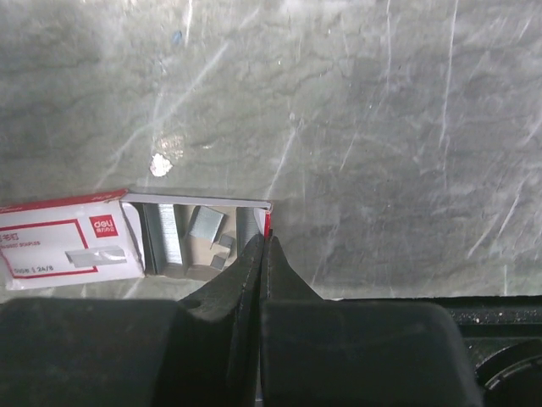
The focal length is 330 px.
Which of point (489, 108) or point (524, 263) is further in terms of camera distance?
point (524, 263)

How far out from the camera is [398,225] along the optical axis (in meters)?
0.150

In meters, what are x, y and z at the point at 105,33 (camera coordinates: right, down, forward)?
(-0.063, -0.061, 0.120)

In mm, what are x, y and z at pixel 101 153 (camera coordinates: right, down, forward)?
(-74, -20, 138)

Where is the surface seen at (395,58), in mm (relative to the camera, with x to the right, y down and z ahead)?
(43, -53, 122)

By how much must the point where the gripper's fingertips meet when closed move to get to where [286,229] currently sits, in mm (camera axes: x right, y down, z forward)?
(10, -6, 2)

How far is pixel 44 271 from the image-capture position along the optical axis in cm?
15.2

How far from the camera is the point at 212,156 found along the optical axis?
5.43 inches

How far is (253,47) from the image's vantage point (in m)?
0.121

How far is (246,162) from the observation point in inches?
5.46

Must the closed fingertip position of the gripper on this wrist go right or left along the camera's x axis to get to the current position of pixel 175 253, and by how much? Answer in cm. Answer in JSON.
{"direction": "left", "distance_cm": 4.2}

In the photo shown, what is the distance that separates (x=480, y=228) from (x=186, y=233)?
0.133 meters

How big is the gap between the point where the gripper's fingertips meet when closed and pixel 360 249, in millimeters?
45

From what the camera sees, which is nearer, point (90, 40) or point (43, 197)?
point (90, 40)

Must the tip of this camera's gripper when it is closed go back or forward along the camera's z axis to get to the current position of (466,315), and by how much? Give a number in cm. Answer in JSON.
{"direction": "forward", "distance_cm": 1.9}

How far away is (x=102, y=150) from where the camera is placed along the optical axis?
0.452 feet

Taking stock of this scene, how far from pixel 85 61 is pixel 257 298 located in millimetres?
110

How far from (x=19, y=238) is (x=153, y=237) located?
58 mm

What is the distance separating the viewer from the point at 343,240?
0.503ft

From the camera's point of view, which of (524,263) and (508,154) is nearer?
(508,154)

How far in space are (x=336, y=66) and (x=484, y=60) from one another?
5.5 cm

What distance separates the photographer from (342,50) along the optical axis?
0.121 metres

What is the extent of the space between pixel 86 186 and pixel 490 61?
170 mm

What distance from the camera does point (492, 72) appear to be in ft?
0.404

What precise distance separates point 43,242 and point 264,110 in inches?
4.43
